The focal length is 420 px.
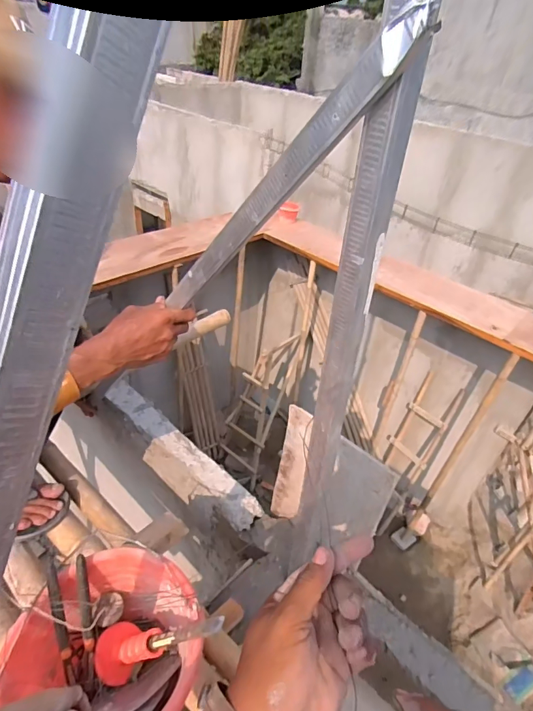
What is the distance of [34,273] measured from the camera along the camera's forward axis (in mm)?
180

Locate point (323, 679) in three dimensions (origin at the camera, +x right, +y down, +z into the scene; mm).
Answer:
(41, 237, 294)

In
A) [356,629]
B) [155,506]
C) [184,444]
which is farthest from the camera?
[155,506]

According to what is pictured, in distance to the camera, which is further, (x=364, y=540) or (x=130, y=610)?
(x=130, y=610)

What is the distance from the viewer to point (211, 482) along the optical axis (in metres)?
1.006

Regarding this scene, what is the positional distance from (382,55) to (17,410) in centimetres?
34.0

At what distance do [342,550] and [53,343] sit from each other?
264mm

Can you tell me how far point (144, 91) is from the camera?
178mm

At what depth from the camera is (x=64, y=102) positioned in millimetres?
163

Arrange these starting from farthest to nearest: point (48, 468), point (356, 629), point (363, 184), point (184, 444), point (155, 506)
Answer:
point (155, 506), point (184, 444), point (48, 468), point (363, 184), point (356, 629)

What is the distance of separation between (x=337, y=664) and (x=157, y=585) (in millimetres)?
409

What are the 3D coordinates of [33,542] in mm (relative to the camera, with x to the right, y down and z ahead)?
(-419, 340, 760)

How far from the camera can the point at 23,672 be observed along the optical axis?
0.522 m

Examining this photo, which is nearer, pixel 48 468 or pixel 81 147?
pixel 81 147

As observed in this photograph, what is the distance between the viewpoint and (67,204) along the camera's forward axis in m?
0.178

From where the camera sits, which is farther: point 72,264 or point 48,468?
point 48,468

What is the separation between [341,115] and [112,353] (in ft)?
1.410

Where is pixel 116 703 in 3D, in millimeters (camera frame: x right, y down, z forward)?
(-194, 453, 531)

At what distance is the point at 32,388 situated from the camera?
20.4cm

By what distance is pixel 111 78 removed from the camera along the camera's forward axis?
6.60 inches

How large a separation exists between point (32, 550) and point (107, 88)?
2.696 feet

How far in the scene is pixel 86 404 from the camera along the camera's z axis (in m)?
1.264

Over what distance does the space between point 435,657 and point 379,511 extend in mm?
288
